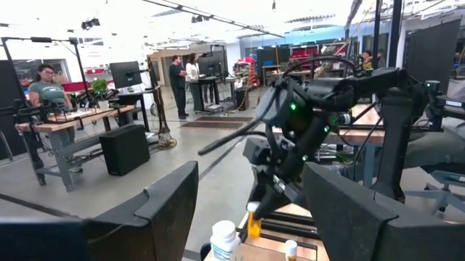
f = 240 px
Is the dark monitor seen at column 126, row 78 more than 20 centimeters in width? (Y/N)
Y

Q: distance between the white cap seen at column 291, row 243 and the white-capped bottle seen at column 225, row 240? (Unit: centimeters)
It comes to 11.0 centimeters.

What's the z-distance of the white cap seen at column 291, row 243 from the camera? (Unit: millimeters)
Maybe 383 millimeters.

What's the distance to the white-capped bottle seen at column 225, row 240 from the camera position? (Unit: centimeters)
The white-capped bottle seen at column 225, row 240 sits about 40.1 centimeters away.

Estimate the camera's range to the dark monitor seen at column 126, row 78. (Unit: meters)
Roughly 3.741 meters.

